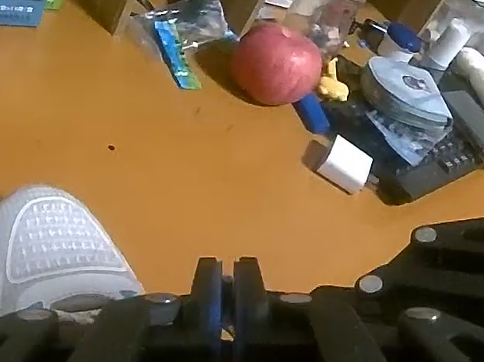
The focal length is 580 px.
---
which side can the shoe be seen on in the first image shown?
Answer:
left
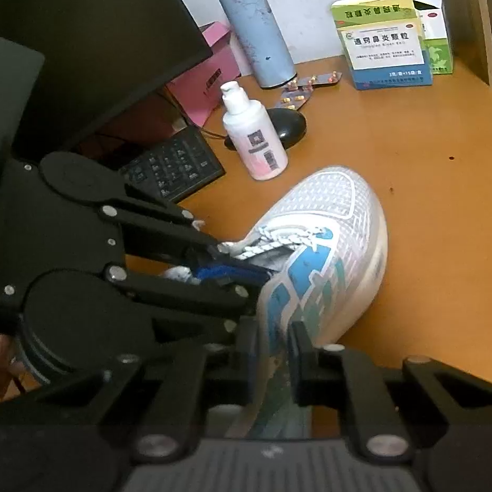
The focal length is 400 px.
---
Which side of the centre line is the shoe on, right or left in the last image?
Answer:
right
